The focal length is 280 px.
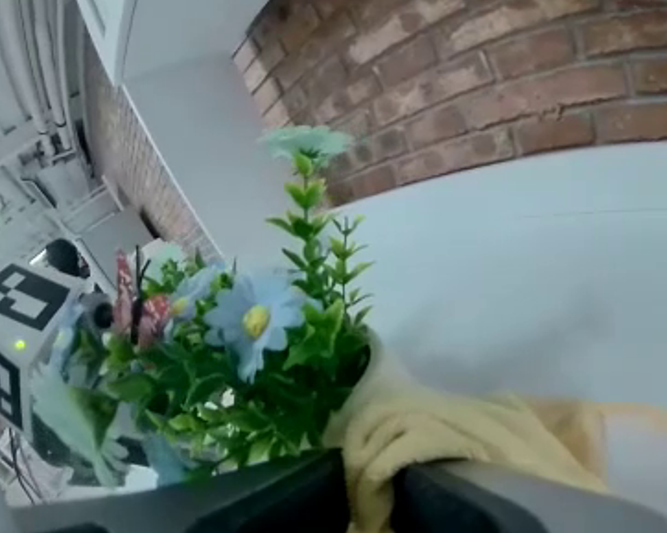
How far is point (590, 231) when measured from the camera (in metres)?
0.211

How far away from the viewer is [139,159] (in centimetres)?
160.8

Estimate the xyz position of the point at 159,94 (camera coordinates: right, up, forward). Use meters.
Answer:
(-0.338, 0.338, 0.472)

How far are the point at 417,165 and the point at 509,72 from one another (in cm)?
22.8

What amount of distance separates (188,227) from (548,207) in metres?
1.795

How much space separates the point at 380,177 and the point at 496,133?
0.838 feet

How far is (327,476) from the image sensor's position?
78 mm

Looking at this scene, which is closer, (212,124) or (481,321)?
(481,321)

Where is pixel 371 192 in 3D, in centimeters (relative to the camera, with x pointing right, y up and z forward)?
(8.3, 16.8, 62.7)

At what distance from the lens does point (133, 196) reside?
7.326 ft

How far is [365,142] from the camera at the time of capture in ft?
1.852

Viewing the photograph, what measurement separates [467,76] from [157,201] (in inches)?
79.60

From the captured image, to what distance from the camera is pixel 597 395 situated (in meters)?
0.112

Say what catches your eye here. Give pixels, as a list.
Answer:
- cloth [491,438]

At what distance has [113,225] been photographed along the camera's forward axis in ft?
6.761

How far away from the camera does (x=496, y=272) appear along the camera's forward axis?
0.239 m

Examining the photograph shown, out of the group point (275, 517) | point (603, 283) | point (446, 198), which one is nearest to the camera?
point (275, 517)

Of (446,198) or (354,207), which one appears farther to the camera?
(354,207)
